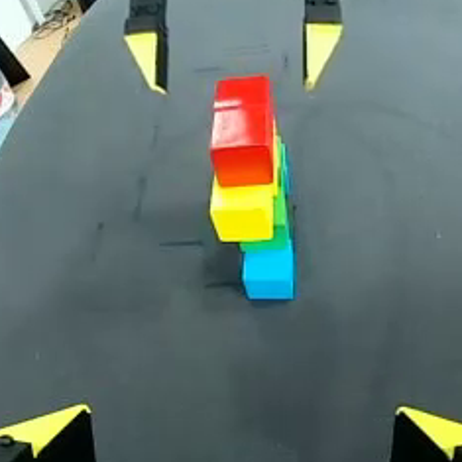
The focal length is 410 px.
From the image, the width of the red cube @ [242, 146] is estimated at 31 mm.
Ranking the blue cube @ [268, 268] and the red cube @ [242, 146] by depth, the farther comes out as the blue cube.
